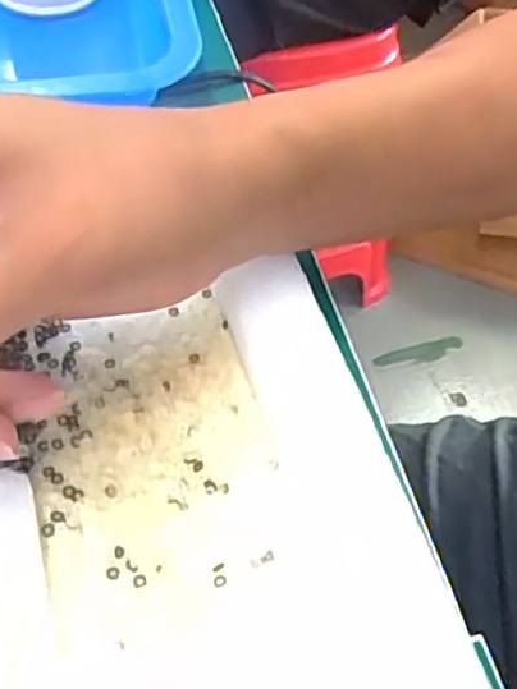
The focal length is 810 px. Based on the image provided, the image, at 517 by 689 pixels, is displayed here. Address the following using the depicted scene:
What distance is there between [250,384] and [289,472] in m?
0.033

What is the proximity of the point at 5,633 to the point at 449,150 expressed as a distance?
0.215 m

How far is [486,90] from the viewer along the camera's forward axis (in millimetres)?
301

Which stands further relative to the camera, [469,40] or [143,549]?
[469,40]

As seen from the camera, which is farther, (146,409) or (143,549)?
(146,409)

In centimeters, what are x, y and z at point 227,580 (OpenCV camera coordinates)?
(-0.8, 6.4, 22.5)

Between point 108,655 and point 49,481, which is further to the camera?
point 49,481

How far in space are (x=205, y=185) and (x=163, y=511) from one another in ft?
0.307

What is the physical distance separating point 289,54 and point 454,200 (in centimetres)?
63.5

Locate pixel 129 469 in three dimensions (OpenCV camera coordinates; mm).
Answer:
(-38, 37, 242)

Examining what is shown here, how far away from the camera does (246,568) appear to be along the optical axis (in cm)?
22.8

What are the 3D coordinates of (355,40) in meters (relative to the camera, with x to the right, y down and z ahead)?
(0.113, -0.355, 0.917)

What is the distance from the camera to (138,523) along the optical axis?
233 mm

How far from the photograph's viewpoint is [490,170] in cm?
31.1

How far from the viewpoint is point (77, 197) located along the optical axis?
0.606 feet

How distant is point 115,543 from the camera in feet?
0.754

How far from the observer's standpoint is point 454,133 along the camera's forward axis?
293 millimetres

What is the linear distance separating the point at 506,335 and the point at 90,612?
3.681 feet

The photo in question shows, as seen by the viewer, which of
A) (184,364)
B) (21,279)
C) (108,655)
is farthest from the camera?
(184,364)

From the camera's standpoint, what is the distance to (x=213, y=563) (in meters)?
0.228

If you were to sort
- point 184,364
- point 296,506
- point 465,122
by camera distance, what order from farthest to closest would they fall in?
point 465,122 → point 184,364 → point 296,506

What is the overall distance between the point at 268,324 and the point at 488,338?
1.034 meters

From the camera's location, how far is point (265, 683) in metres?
0.208
